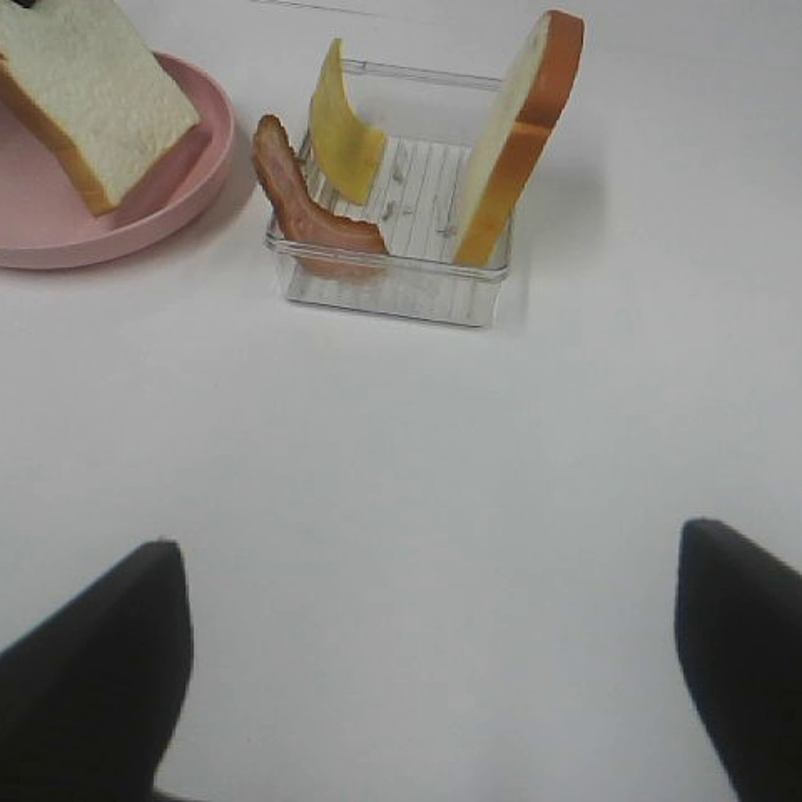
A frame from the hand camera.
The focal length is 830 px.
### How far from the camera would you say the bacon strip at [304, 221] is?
That's 18.2 inches.

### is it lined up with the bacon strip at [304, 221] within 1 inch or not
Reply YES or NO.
NO

